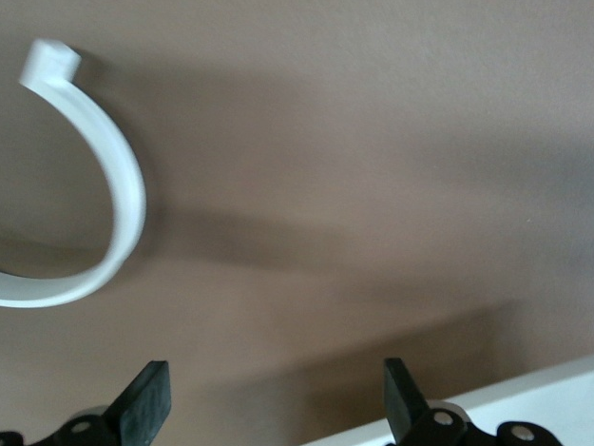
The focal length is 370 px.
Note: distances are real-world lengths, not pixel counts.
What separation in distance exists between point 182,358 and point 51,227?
14.1cm

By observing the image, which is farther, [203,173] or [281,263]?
[281,263]

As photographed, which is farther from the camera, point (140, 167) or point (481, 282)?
point (481, 282)

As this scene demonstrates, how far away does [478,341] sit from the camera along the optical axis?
0.308m

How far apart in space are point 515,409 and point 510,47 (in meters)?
0.222

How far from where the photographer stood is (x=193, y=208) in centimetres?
25.1

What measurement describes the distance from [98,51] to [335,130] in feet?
0.476

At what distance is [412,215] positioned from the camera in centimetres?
25.9

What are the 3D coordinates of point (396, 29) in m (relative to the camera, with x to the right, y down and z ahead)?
(0.058, -0.112, 0.213)

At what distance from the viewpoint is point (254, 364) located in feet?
1.011

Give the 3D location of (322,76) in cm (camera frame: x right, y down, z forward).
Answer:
(1.5, -8.8, 22.2)

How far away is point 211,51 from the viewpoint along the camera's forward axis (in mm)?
214

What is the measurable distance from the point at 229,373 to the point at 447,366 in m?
0.189

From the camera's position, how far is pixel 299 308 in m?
0.287

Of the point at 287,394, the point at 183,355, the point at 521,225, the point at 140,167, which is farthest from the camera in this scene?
the point at 287,394

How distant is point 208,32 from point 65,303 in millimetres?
221

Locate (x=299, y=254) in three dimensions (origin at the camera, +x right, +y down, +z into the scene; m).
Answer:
(0.002, 0.023, 0.268)

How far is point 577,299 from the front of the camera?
0.965 feet

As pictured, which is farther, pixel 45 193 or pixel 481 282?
pixel 481 282

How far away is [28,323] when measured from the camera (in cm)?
28.3

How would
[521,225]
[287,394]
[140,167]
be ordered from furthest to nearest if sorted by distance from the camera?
[287,394]
[521,225]
[140,167]

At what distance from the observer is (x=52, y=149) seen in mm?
232

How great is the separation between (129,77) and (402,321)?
260 millimetres
